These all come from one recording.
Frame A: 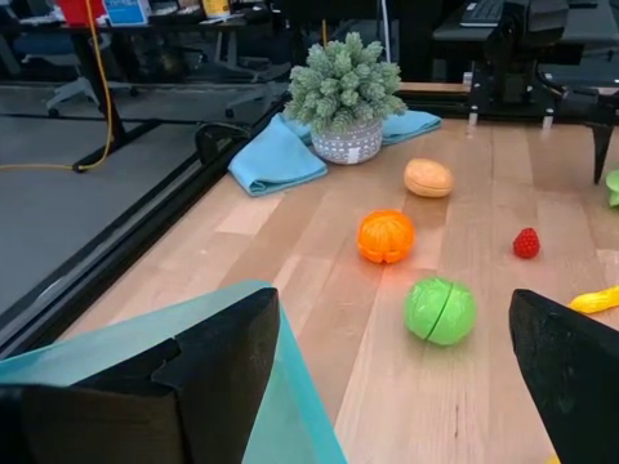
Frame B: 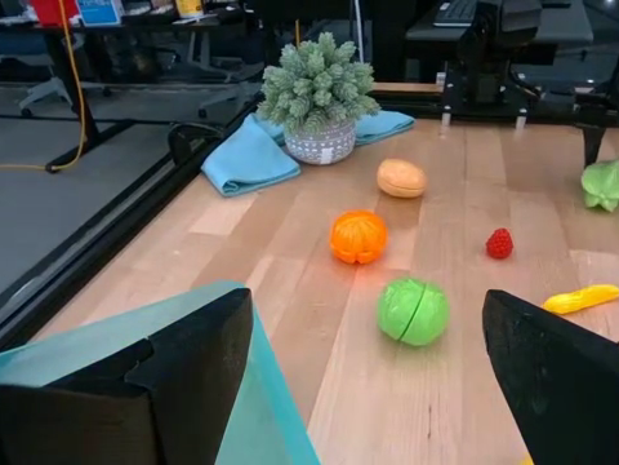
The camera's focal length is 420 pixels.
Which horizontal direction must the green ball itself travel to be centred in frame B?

Left.

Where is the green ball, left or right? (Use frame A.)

Right.

